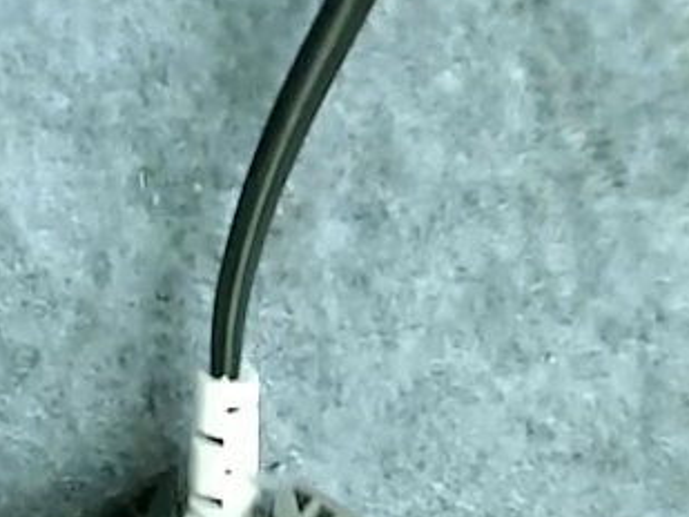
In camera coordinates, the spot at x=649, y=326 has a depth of 13 cm.
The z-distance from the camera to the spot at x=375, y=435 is 13 cm.
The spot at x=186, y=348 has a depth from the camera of 12 cm.
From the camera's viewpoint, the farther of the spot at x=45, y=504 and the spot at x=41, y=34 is the spot at x=45, y=504.
